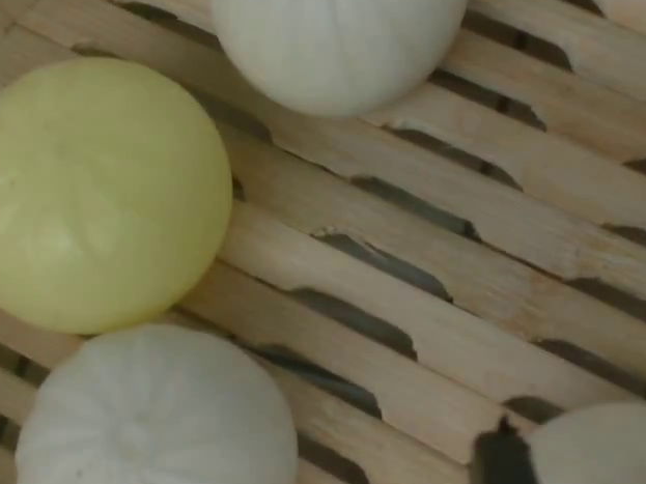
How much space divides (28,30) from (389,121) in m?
0.084

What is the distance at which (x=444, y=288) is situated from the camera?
0.200m

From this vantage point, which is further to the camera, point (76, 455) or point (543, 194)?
point (543, 194)

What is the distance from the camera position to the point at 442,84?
0.699ft

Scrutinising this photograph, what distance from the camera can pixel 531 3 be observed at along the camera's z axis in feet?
0.688

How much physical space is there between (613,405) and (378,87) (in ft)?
0.246

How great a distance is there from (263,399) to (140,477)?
0.094 ft

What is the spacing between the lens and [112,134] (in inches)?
7.23

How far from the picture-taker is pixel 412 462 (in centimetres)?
18.9

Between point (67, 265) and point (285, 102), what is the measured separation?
0.056m

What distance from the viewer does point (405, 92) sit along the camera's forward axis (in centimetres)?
19.4

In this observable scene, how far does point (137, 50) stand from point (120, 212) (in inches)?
2.22

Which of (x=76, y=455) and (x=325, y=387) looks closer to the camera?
(x=76, y=455)

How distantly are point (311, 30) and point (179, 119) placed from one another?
1.29 inches

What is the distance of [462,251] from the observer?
0.655 feet

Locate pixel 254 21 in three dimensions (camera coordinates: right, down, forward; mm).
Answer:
(-13, -43, 184)

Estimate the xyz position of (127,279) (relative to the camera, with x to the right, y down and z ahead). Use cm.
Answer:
(-3.7, 0.7, 17.7)

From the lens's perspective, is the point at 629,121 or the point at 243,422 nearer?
the point at 243,422

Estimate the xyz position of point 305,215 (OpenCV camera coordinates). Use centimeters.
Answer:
(-0.4, -0.6, 20.7)

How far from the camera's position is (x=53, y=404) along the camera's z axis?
169 mm

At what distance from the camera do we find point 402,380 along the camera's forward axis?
0.195 m
